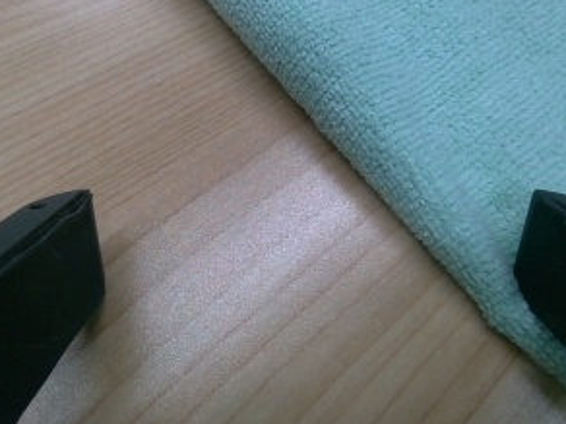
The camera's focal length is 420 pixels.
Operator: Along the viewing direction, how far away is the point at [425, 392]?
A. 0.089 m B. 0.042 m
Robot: A.
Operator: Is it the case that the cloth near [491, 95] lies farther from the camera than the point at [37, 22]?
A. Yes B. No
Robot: B.
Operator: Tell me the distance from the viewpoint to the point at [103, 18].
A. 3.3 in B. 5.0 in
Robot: B.
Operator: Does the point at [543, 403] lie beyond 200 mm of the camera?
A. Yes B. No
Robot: B.
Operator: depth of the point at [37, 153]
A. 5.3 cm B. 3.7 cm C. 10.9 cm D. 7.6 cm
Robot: C.
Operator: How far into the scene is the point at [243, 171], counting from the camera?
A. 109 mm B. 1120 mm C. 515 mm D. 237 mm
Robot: A.
